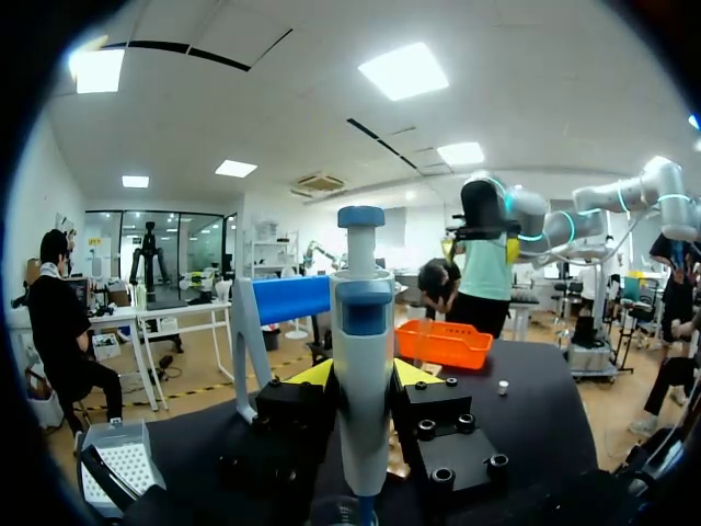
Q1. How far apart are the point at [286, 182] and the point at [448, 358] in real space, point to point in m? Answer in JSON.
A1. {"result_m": 4.38}

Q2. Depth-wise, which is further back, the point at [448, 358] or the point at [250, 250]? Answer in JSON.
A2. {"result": "point at [250, 250]"}

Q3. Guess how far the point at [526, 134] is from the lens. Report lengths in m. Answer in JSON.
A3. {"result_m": 1.94}

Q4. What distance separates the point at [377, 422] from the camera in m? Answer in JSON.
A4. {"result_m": 0.09}

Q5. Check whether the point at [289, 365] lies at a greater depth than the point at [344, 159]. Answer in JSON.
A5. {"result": false}

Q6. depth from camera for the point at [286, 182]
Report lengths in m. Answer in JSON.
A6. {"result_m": 4.09}

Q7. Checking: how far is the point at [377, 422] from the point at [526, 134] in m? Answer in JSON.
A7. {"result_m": 3.28}

